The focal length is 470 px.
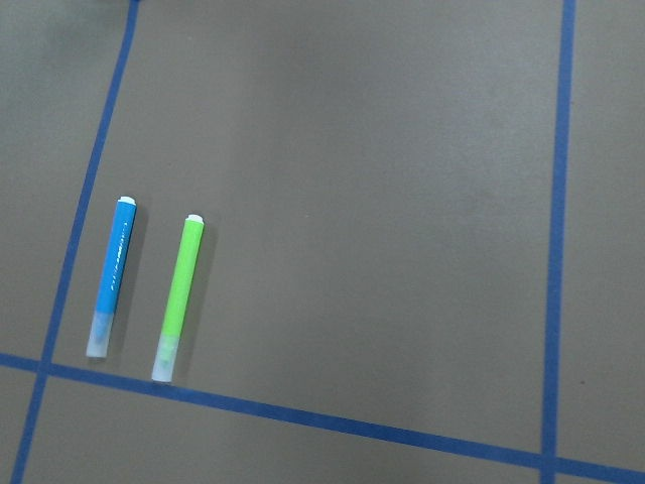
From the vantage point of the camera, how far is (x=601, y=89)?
1.223ft

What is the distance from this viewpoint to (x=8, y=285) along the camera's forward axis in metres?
0.412

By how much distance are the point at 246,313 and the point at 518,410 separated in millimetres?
214

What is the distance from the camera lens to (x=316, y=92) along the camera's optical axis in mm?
410

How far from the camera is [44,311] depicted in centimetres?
40.1

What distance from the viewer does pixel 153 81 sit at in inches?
17.29

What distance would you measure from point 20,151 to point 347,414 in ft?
1.272

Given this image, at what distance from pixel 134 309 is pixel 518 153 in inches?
13.34

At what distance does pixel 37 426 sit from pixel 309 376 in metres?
0.230

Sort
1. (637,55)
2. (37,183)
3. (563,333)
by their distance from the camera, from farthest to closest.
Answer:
(37,183)
(637,55)
(563,333)

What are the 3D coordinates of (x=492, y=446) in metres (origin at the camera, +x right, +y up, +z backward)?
(0.119, -0.144, -0.326)

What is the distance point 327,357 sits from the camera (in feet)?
1.170

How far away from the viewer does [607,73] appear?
1.230 feet

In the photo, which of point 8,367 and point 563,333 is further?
point 8,367

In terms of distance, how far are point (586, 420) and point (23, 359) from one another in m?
0.443

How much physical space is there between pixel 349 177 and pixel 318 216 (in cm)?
4.1

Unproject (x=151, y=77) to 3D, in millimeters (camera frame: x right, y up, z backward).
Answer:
(-162, 155, -441)

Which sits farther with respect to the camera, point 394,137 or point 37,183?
point 37,183

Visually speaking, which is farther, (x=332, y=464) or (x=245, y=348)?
(x=245, y=348)

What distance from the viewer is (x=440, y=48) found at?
1.318 feet

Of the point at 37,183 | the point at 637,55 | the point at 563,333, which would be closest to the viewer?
the point at 563,333

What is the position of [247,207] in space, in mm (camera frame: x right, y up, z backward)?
(-64, 28, -395)

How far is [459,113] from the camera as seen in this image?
38.6 cm
